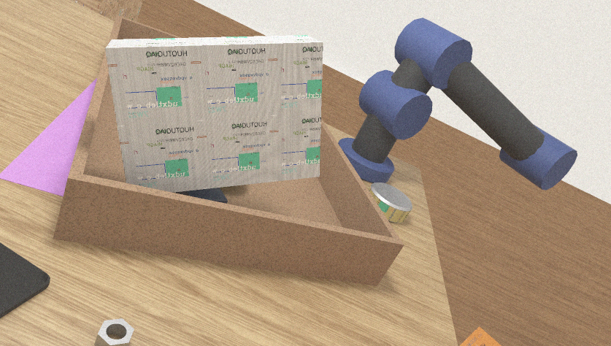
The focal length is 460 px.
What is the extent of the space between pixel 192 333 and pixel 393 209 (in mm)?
457

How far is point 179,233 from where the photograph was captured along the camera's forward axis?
0.49 m

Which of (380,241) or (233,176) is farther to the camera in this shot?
(380,241)

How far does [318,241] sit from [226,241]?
4.39 inches

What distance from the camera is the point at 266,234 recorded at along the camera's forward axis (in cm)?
52.9

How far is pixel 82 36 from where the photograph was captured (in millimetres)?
943

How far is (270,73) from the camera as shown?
494mm

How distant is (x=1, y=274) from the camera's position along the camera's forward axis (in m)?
0.39

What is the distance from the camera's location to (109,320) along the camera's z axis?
0.39 m

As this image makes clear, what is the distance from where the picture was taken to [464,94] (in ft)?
2.90

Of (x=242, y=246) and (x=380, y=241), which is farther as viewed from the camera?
(x=380, y=241)

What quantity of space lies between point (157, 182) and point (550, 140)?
2.581ft

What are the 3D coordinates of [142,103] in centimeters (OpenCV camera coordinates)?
(-16.6, -7.1, 46.9)

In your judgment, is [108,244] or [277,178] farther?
[277,178]

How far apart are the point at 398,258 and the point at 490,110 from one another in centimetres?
37.4

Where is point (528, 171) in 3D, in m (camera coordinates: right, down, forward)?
(0.457, -0.004, 0.939)

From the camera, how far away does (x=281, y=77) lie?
0.50 metres
